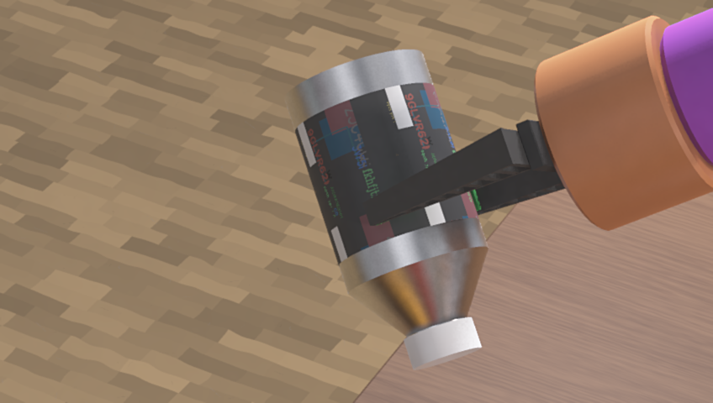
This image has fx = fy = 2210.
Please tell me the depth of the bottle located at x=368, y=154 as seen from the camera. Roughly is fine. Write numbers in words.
ninety-one centimetres

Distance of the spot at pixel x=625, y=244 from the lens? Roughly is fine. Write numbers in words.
one hundred thirteen centimetres

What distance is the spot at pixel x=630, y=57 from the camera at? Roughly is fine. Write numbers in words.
eighty-six centimetres

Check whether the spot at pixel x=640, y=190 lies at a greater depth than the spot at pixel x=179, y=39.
no

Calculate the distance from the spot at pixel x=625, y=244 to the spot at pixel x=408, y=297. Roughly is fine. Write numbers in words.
twenty-six centimetres

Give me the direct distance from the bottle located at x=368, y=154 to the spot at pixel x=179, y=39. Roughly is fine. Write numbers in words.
one hundred sixty centimetres

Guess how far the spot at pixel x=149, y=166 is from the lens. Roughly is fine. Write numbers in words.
two hundred twenty-nine centimetres

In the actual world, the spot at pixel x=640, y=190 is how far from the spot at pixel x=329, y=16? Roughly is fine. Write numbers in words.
one hundred sixty-eight centimetres

